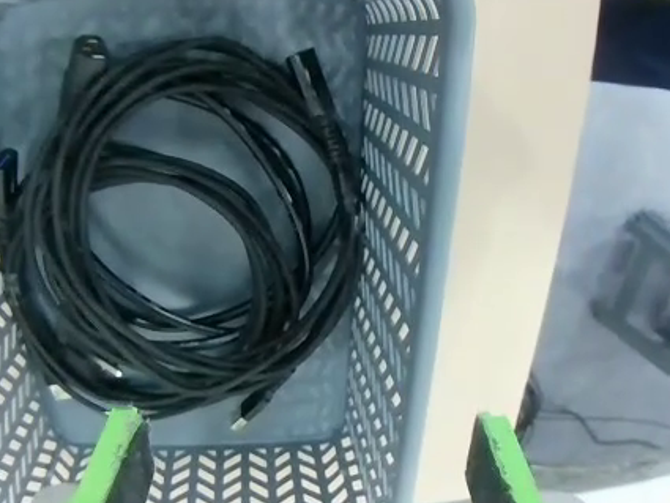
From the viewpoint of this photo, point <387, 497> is 25.6 cm away.
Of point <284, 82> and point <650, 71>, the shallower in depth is point <284, 82>.
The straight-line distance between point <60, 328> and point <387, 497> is 19.8 cm.
